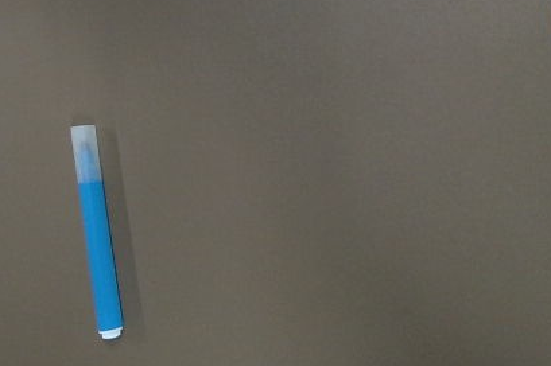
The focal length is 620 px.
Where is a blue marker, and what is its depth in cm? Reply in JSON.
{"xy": [99, 237], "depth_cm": 38.2}
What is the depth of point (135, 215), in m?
0.388
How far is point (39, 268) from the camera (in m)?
0.403
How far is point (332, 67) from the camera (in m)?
0.359
